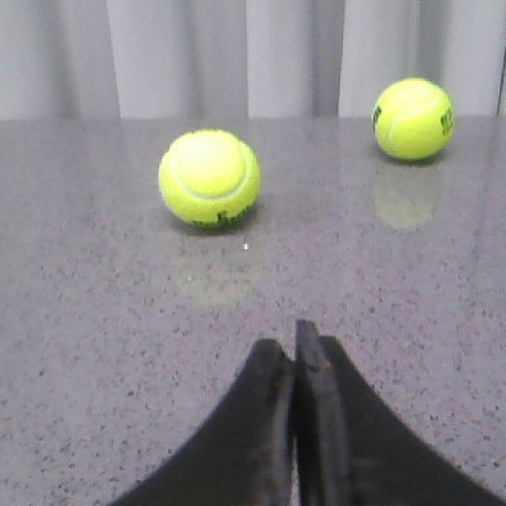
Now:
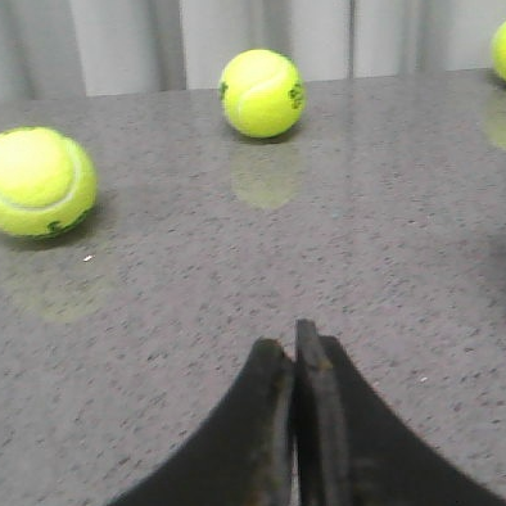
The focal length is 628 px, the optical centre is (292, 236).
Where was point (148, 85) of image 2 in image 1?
[302, 111]
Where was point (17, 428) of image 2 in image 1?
[185, 371]
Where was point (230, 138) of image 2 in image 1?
[377, 159]
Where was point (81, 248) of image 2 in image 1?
[241, 238]
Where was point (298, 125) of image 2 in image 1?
[443, 151]
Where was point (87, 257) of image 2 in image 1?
[246, 246]
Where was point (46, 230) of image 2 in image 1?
[215, 218]
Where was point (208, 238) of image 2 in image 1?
[354, 240]
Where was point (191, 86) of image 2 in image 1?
[343, 114]
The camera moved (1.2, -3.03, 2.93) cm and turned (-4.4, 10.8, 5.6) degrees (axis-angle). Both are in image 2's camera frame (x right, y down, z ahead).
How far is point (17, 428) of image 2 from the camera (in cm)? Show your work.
In image 1: (185, 371)
Lens distortion: small
Corrected for the turn = (185, 371) rotated by (4.4, -10.8, -5.6) degrees = (72, 343)
Disparity in y = 343 - 428 = -85 px
Pixels from centre = 343 - 236 = 107 px
Depth = (focal length * move down - pixels from centre * move ahead) / disparity = (628 * (-3.03) - 107 * 2.93) / (-85) = (-1902.84 - 313.51) / (-85) = -2216.35 / (-85) = 26.1 cm
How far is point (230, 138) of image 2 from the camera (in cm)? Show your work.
In image 1: (377, 159)
Lens distortion: small
Corrected for the turn = (377, 159) rotated by (4.4, -10.8, -5.6) degrees = (248, 108)
Disparity in y = 108 - 138 = -30 px
Pixels from centre = 108 - 236 = -128 px
Depth = (focal length * move down - pixels from centre * move ahead) / disparity = (628 * (-3.03) - (-128) * 2.93) / (-30) = (-1902.84 - (-375.04)) / (-30) = -1527.8 / (-30) = 50.9 cm
